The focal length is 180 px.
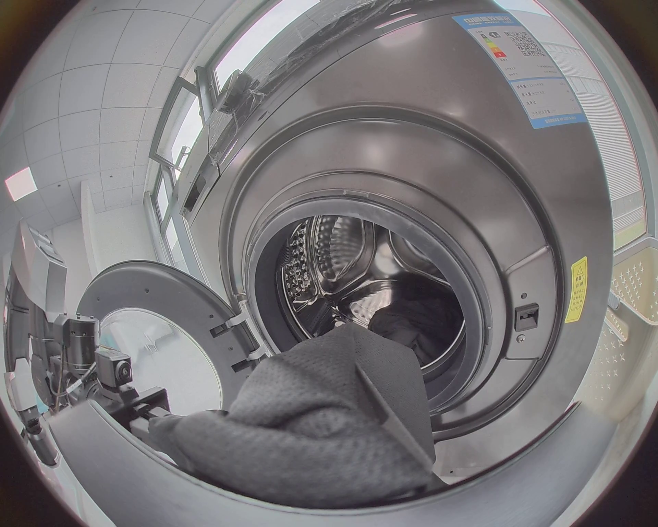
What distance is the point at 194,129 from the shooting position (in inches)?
51.04

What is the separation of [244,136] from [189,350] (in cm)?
33.9

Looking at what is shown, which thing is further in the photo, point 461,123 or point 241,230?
point 241,230

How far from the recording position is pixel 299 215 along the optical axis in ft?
0.563

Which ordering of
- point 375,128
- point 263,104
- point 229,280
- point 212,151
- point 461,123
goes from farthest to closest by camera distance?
point 229,280, point 212,151, point 263,104, point 375,128, point 461,123

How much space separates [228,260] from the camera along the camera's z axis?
276 millimetres

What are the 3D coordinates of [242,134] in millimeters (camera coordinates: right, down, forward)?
(-100, -148, 164)

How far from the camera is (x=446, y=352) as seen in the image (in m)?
0.208

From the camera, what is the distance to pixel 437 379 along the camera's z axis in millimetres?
190

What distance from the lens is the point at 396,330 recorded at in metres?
0.302

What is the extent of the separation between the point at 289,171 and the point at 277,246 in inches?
4.38

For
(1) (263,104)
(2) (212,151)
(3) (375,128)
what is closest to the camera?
(3) (375,128)

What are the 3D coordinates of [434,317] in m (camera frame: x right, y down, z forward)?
(0.194, 0.101, 0.294)

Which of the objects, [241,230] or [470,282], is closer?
[470,282]

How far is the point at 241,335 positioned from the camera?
28.4cm

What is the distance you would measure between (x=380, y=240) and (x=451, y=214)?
0.310 metres

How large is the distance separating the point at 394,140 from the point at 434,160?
0.032 m

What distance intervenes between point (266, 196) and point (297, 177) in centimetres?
4.9

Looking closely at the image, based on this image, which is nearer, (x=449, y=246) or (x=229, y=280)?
(x=449, y=246)

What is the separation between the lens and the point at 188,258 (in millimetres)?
1976

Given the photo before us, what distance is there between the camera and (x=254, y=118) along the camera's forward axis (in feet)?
0.488

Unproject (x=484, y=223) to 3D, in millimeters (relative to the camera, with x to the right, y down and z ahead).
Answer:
(108, -28, 98)

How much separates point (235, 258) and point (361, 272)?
0.318 meters
